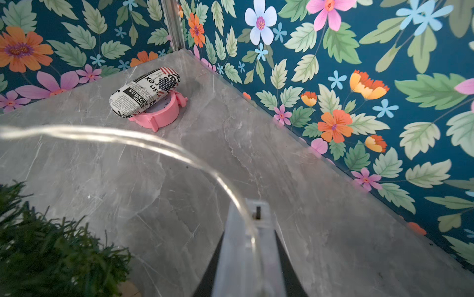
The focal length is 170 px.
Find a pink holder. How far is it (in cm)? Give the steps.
Position in the image: (153, 121)
Edge pixels: (141, 126), (185, 97)
Size in the image = √((185 − 141)² + (126 − 97)²) = 53 px
True size ≈ 12.6 cm
Depth = focal length × true size / size in the image = 170 × 12.6 / 53 = 40.4 cm
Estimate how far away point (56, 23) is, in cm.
39.8
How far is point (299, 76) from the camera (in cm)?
36.4
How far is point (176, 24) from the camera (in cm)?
56.6
